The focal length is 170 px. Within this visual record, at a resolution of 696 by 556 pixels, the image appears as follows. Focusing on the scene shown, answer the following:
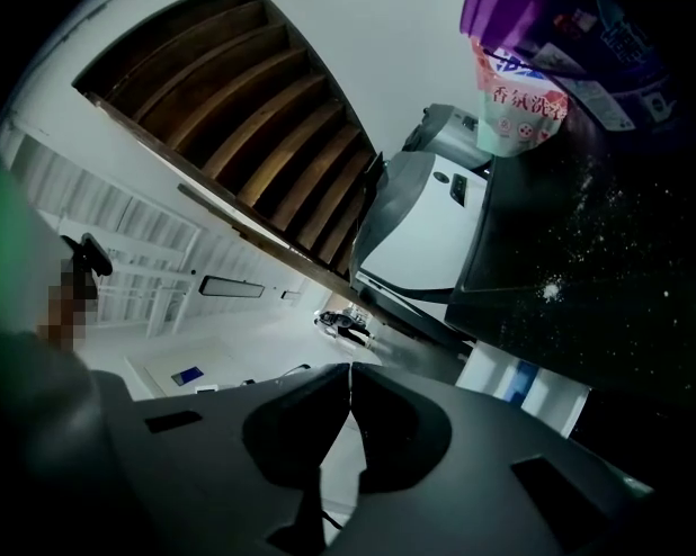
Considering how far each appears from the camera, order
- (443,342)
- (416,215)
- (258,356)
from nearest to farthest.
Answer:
1. (416,215)
2. (443,342)
3. (258,356)

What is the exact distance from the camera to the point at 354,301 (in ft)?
5.394

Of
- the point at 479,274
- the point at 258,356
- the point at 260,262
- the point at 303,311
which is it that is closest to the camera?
the point at 479,274

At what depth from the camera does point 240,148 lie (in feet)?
2.427

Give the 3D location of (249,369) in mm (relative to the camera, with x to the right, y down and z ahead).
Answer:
(-1163, 1077, 1691)

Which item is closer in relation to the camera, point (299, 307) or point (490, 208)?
point (490, 208)

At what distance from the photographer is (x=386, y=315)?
1.623m

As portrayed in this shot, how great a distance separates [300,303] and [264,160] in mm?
4254

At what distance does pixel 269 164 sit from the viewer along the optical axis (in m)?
0.954

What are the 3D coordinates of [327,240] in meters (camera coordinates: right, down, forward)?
(-0.200, -0.362, 1.597)

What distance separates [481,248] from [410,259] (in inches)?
9.60

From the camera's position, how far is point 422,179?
42.4 centimetres

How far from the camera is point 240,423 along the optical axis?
0.038 meters

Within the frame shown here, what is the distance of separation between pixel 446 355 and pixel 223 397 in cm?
175.2

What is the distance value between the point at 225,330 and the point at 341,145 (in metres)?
2.651

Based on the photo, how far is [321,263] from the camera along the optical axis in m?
1.568

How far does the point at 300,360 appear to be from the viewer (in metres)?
2.540

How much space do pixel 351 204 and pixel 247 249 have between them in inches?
64.71

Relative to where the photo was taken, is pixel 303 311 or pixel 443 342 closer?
pixel 443 342

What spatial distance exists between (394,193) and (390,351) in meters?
2.664

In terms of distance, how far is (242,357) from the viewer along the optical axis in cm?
180.5

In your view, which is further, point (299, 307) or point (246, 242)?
point (299, 307)

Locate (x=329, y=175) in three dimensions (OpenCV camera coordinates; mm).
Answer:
(-159, -872, 1305)
